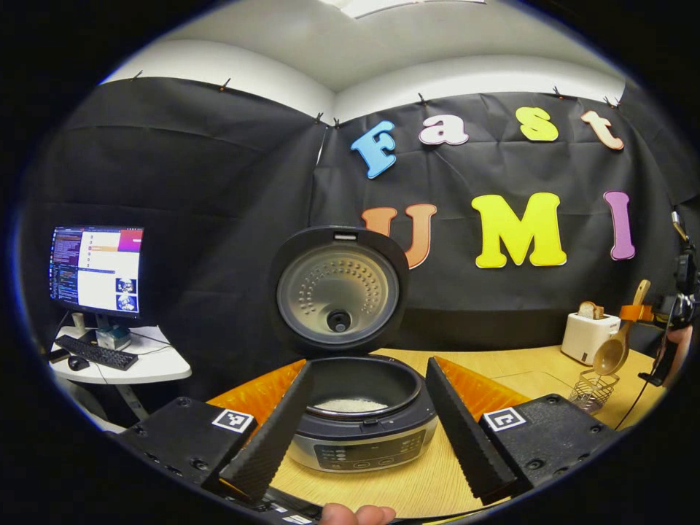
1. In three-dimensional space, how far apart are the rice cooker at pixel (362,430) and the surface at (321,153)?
1.346 metres
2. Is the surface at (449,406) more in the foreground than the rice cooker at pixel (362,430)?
yes
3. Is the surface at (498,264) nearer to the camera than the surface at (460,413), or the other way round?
the surface at (460,413)
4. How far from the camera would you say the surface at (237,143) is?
0.797 metres
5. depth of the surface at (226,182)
0.803 metres
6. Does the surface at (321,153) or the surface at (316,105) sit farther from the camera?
the surface at (316,105)
